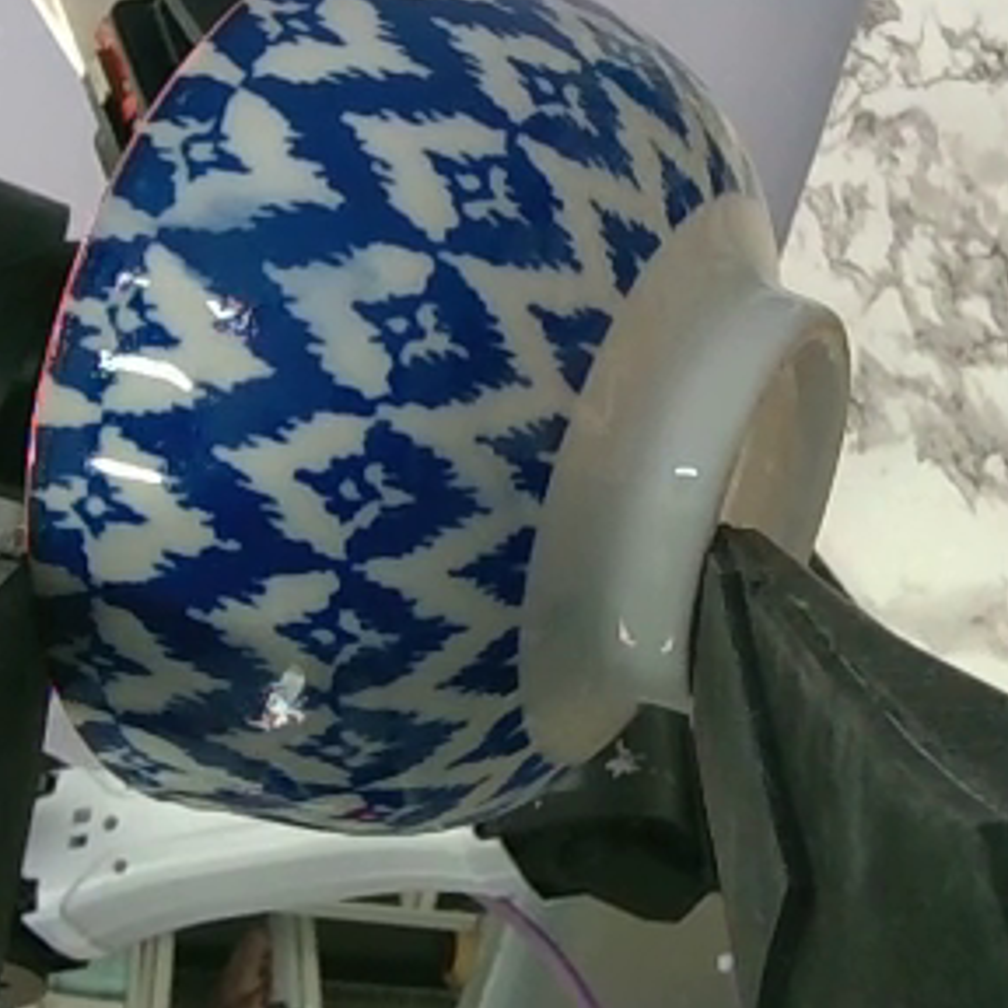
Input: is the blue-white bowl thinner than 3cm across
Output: nope
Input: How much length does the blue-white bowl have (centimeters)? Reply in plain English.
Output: Along its longest axis, the blue-white bowl measures 9.6cm.
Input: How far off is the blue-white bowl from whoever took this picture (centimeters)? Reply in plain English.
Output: In this image, the depth of the blue-white bowl is roughly 12.6cm.
